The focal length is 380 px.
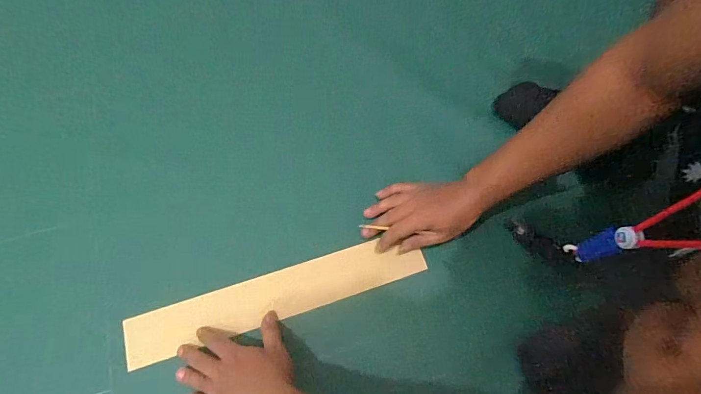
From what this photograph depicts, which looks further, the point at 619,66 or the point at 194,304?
the point at 194,304

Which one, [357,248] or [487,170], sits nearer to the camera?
[487,170]

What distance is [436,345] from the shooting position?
1.661ft

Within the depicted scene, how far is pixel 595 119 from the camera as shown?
390 millimetres

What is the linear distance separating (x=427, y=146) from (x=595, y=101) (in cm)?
36.2

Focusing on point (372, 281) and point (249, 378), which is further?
point (372, 281)

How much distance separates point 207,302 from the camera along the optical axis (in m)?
0.515

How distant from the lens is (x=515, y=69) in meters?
0.636

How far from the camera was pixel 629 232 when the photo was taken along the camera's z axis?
296 mm

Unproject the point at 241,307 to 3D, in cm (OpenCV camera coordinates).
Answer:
(-14.7, 14.9, 51.4)

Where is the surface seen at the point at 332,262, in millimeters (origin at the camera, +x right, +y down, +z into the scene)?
(-25, 93, 543)

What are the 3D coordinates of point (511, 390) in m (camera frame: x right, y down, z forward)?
(0.197, 0.237, 0.467)

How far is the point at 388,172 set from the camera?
0.766 metres

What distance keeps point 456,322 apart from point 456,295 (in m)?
0.037

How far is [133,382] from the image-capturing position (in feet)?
1.602

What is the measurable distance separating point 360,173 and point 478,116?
24.5cm

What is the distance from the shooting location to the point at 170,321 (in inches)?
19.92

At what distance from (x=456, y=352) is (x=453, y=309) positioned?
0.054 meters

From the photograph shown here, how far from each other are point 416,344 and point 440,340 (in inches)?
1.27

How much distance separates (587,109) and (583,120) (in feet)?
0.042

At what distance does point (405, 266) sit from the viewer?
21.30 inches
